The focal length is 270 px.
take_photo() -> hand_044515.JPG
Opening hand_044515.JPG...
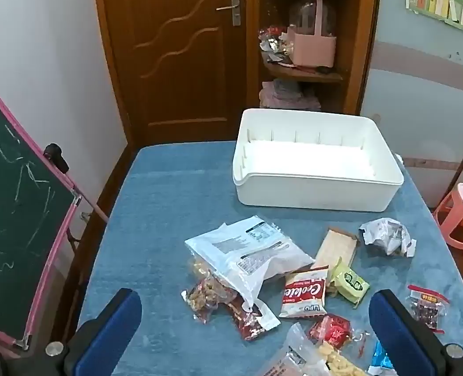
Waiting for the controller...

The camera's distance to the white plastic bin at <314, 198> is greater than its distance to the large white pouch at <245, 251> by 12.3 cm.
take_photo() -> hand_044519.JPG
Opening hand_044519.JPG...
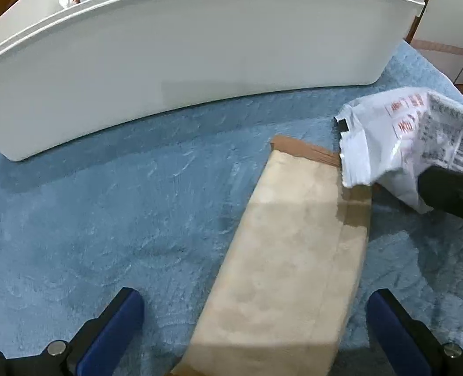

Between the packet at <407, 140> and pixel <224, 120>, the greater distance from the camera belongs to pixel <224, 120>.
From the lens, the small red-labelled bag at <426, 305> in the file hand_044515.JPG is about 32.4 cm away.
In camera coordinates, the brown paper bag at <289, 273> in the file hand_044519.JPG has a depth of 9.2 cm.
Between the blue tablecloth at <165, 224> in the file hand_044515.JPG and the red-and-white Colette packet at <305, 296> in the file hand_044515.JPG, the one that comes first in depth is the red-and-white Colette packet.
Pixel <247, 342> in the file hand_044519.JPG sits 8.0 cm from the camera.
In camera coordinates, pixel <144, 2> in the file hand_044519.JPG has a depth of 9.5 cm.
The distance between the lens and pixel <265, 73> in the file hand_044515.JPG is 152.2 cm.
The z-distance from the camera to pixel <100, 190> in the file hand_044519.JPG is 12.9 cm.
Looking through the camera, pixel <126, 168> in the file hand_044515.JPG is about 174.3 cm away.
